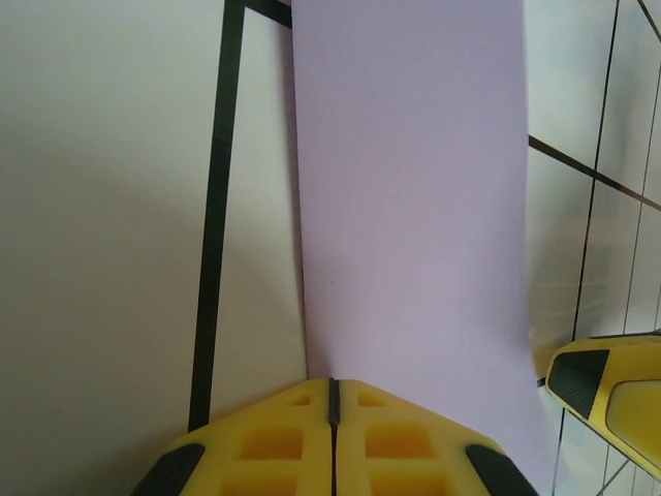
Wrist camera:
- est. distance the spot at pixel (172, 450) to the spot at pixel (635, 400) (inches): 5.1
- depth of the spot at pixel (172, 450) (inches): 2.5
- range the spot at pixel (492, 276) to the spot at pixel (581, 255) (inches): 3.6
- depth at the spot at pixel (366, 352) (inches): 4.1
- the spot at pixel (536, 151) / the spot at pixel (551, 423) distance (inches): 5.2
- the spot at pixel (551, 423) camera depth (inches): 7.8
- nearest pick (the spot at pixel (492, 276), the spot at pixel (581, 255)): spot at pixel (492, 276)
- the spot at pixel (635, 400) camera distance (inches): 4.8
